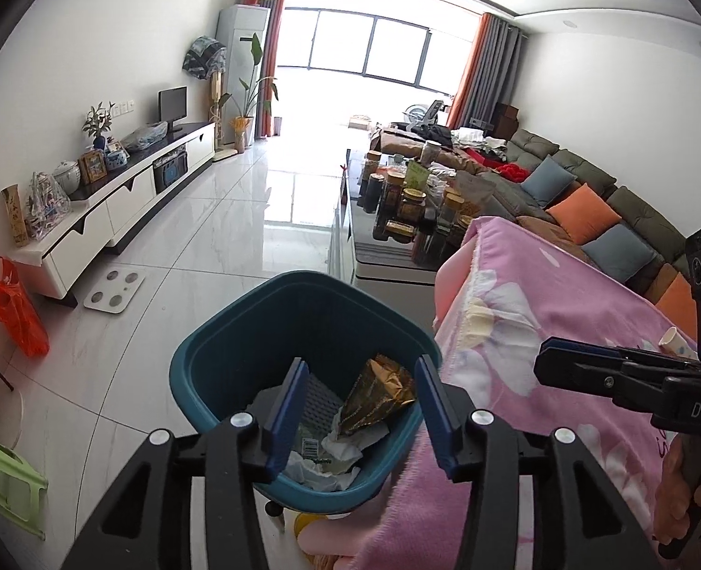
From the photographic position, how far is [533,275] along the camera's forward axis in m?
0.262

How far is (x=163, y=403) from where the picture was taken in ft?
2.330

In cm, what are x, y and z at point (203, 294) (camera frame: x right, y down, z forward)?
(-61.8, 3.7, 110.0)

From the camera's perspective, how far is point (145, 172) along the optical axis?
4.150ft

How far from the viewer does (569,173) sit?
4.860ft

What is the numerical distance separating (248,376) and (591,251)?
5.706 feet

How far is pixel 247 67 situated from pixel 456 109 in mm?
2294

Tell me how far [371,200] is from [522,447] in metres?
1.126

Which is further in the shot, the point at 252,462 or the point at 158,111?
the point at 158,111

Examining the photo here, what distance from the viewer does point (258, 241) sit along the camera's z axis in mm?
1452

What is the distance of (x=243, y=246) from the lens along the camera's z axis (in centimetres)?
139.7

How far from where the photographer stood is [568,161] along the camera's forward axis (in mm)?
1602

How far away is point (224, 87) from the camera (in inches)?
82.68

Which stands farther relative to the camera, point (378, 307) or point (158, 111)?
point (158, 111)

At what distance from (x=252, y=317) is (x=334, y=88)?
4.448 m

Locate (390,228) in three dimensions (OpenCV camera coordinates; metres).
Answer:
(0.134, -0.193, 0.963)

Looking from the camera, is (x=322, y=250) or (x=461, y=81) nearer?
(x=322, y=250)

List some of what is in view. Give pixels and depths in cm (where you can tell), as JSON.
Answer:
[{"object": "gold-brown snack wrapper", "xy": [377, 391], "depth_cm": 26.8}, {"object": "small white paper cup", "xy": [673, 342]}, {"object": "teal waste bin", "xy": [227, 344], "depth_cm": 23.3}]
